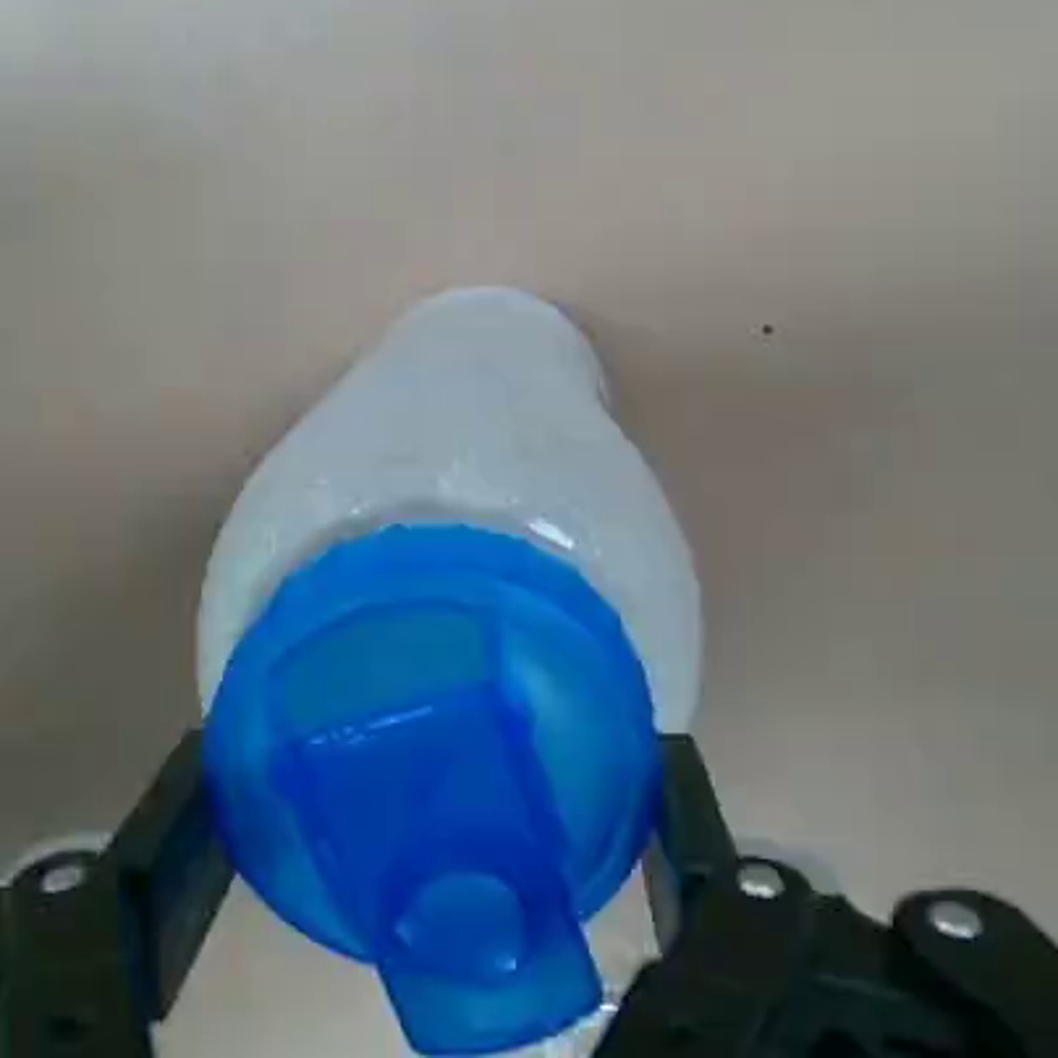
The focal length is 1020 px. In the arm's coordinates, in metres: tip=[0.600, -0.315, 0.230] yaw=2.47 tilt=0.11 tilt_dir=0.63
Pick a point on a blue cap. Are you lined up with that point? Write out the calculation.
Blue cap: at (433, 742)
Where the gripper would land: (445, 773)
Error right in the image ~ 0.002 m
Error up in the image ~ 0.020 m
Image right, in the arm's axes = (cos(yaw), sin(yaw)) = (cos(2.47), sin(2.47)) = (-0.783, 0.622)
Image up, in the arm's axes = (-sin(yaw), cos(yaw)) = (-0.622, -0.783)
Move = error right * image right + error up * image up = 0.002 * (-0.783, 0.622) + 0.020 * (-0.622, -0.783) = (-0.014, -0.014) m
New position = tip + move = (0.600, -0.315) + (-0.014, -0.014) = (0.586, -0.329) m
Distance to move = sqrt((-0.014)**2 + (-0.014)**2) = 0.01980 m
Lined up (within 0.02 m)? 0.01980 < 0.02, so yes
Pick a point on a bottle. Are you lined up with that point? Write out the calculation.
Bottle: at (451, 601)
Where the gripper would land: (445, 773)
Error right in the image ~ 0.003 m
Error up in the image ~ 0.035 m
Image right, in the arm's axes = (cos(yaw), sin(yaw)) = (cos(2.47), sin(2.47)) = (-0.783, 0.622)
Image up, in the arm's axes = (-sin(yaw), cos(yaw)) = (-0.622, -0.783)
Move = error right * image right + error up * image up = 0.003 * (-0.783, 0.622) + 0.035 * (-0.622, -0.783) = (-0.024, -0.026) m
New position = tip + move = (0.600, -0.315) + (-0.024, -0.026) = (0.576, -0.341) m
Distance to move = sqrt((-0.024)**2 + (-0.026)**2) = 0.035 m
Lined up (within 0.02 m)? 0.035 >= 0.02, so no
